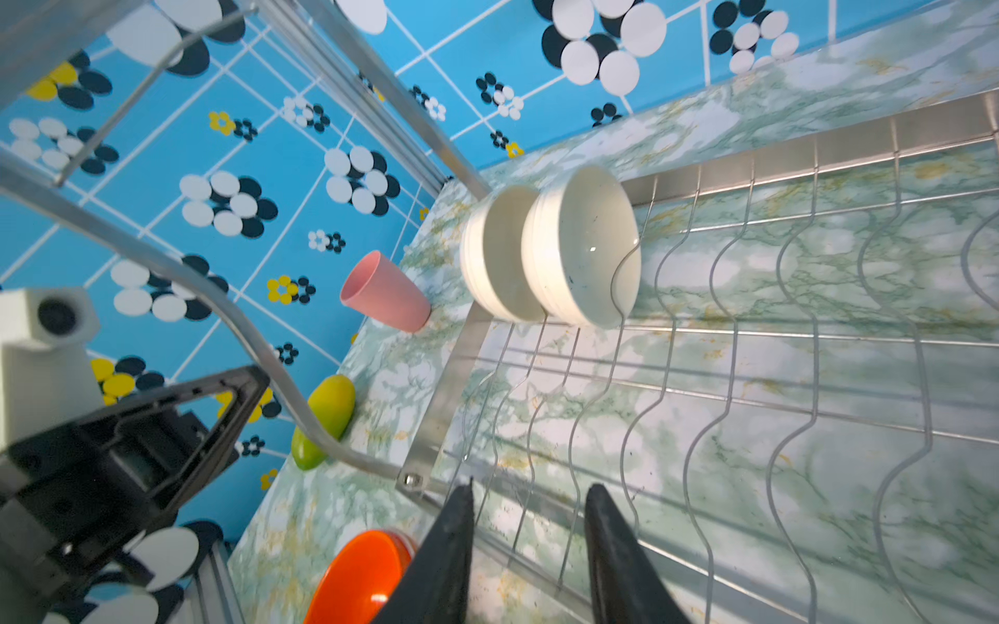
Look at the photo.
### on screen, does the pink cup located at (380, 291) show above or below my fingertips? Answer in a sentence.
The pink cup located at (380, 291) appears above the fingertips in the image.

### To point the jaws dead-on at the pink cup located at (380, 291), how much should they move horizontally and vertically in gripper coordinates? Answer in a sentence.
To line the gripper up with the pink cup located at (380, 291) in its own frame, it should move 7.3 in to the left and 4.0 in down.

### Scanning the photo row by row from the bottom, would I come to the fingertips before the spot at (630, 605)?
No.

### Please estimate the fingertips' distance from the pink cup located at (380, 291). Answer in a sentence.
Measured at the fingertips, my distance to the pink cup located at (380, 291) is 16.3 in.

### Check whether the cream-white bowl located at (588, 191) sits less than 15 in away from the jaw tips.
yes

